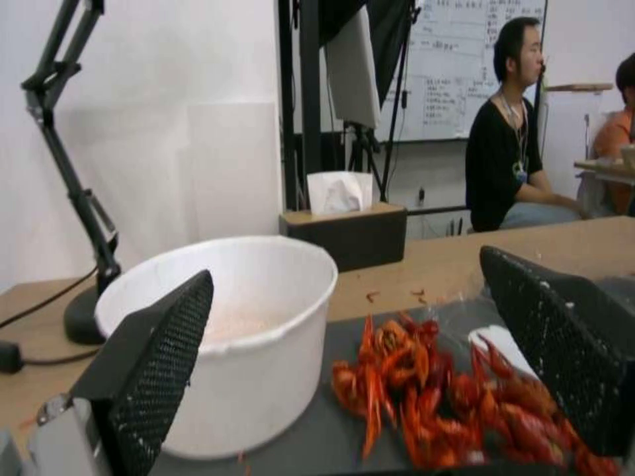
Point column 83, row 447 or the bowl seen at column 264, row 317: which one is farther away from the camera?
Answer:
bowl seen at column 264, row 317
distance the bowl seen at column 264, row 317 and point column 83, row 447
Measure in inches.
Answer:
13.6
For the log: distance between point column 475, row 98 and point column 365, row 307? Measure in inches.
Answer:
99.9
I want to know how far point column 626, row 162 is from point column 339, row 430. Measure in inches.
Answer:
64.7
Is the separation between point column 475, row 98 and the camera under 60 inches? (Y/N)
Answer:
N
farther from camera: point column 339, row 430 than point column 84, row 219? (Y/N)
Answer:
N
